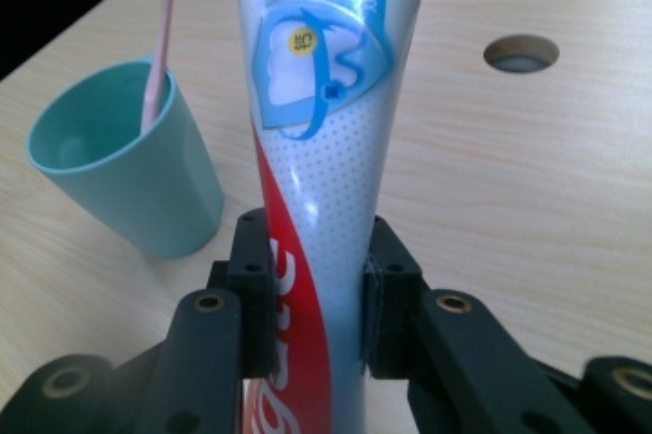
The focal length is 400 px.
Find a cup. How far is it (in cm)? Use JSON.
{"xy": [138, 176], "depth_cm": 19.5}
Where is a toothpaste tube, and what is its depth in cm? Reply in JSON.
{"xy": [328, 46], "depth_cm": 6.8}
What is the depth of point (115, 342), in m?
0.24
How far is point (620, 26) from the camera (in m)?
0.29
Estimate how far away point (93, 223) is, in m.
0.30
